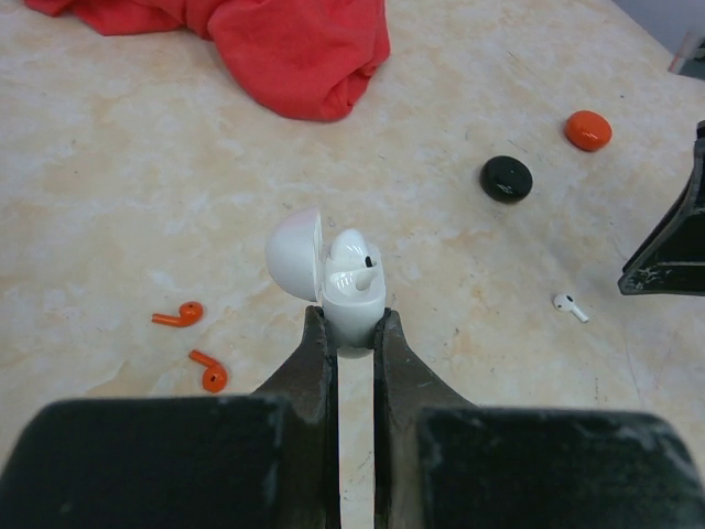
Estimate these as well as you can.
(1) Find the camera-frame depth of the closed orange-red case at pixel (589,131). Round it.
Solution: 45 centimetres
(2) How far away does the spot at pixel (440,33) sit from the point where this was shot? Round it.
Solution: 52 centimetres
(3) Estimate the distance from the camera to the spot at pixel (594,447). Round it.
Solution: 3 centimetres
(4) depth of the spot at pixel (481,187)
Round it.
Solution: 40 centimetres
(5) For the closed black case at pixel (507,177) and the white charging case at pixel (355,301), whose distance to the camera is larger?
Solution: the closed black case
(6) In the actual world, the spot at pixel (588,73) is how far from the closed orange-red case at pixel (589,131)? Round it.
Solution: 15 centimetres
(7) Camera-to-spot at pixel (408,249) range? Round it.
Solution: 35 centimetres
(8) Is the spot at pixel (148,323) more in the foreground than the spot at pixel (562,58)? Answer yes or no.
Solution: yes
